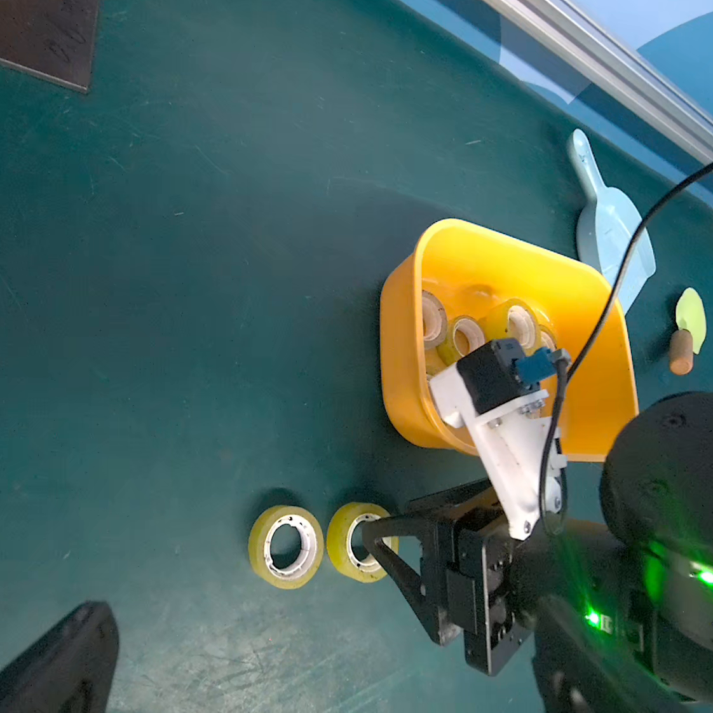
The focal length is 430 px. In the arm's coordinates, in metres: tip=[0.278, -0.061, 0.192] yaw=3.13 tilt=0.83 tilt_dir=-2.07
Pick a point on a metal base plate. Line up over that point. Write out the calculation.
Metal base plate: at (21, 20)
Spot straight below the gripper: (187, 517)
Gap right in the picture ≈ -0.118 m
Gap up in the picture ≈ 0.278 m
Picture right, in the arm's axes = (cos(yaw), sin(yaw)) = (cos(3.13), sin(3.13)) = (-1.000, 0.012)
Picture up, in the arm's axes = (-sin(yaw), cos(yaw)) = (-0.012, -1.000)
Move = gap right × picture right + gap up × picture up = -0.118 × (-1.000, 0.012) + 0.278 × (-0.012, -1.000) = (0.115, -0.279) m
Target = tip + move = (0.278, -0.061) + (0.115, -0.279) = (0.393, -0.340) m
Distance to move = √(0.115² + (-0.279)²) = 0.302 m
Lined up already (within 0.02 m)? 0.302 ≥ 0.02, so no
